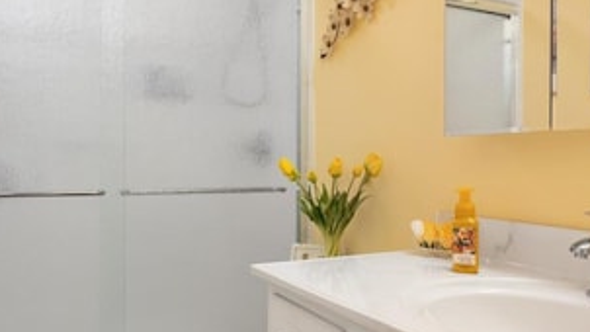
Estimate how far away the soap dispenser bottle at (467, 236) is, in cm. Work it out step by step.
Endpoints: (465, 187), (465, 274)
Physical size: about 20.0 cm
Size in pixels = 274 - 187 = 87 px
Focal length: about 570 px
Distance from the camera = focal length * physical size / size in pixels = 570 * 20.0 / 87 = 131.0 cm
